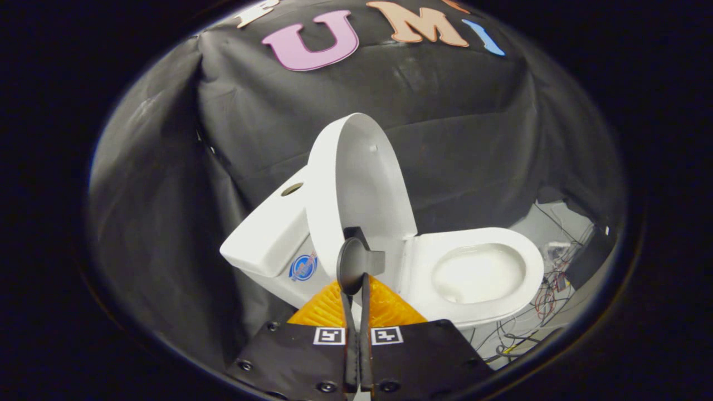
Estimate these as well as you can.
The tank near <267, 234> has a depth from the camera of 201 millimeters.
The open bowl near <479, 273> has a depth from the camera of 438 millimeters.
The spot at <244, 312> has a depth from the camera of 358 millimeters.
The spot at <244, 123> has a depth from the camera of 439 millimeters.
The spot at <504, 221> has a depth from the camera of 813 millimeters.
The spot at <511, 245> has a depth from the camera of 357 millimeters.
